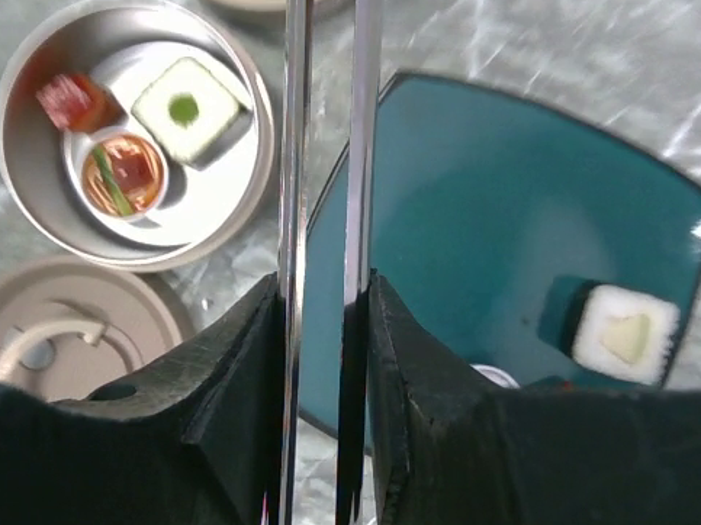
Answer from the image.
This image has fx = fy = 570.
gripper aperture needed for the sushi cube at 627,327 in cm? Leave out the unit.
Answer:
4.2
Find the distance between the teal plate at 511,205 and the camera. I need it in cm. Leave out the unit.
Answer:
27.7
